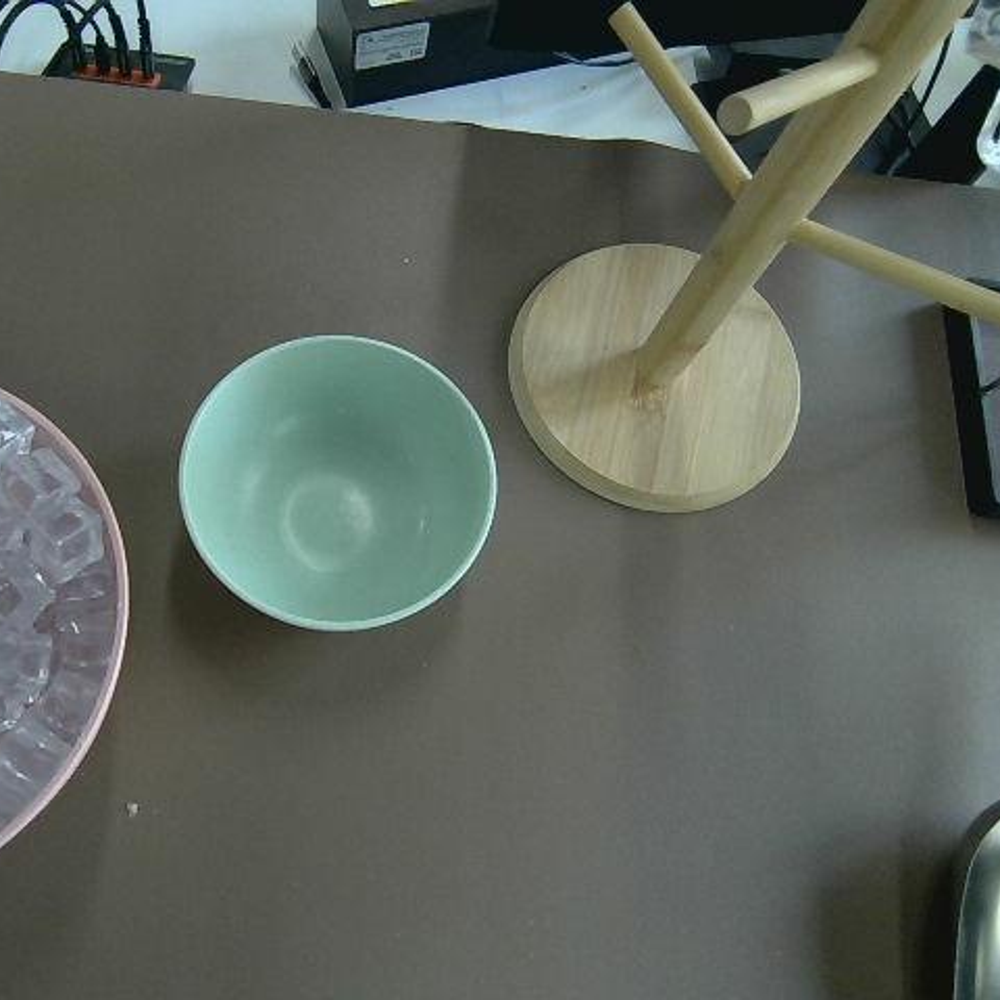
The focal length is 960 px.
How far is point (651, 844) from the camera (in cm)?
41.8
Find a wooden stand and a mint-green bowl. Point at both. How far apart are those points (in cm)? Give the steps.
Wooden stand: at (655, 386), depth ≈ 48.2 cm
Mint-green bowl: at (336, 459), depth ≈ 45.6 cm
Offset across the image ≈ 16.3 cm
Depth offset = 48.2 - 45.6 = 2.6 cm
Total distance = √(offset across the image² + depth offset²) = √(16.3² + 2.6²) = 16.5 cm
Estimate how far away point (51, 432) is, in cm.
36.2
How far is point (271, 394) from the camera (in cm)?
43.7
